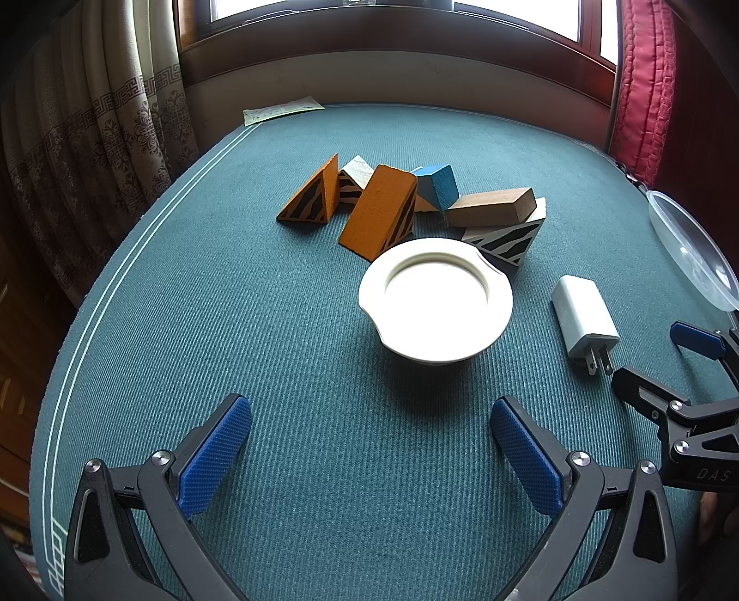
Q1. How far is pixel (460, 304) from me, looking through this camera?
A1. roughly 118 millimetres

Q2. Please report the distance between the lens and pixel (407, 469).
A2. roughly 99 millimetres

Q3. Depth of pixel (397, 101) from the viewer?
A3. roughly 480 millimetres

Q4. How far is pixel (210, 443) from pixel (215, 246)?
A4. roughly 151 millimetres

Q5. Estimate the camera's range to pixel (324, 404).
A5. roughly 116 millimetres

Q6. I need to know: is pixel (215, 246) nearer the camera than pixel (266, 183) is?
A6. yep

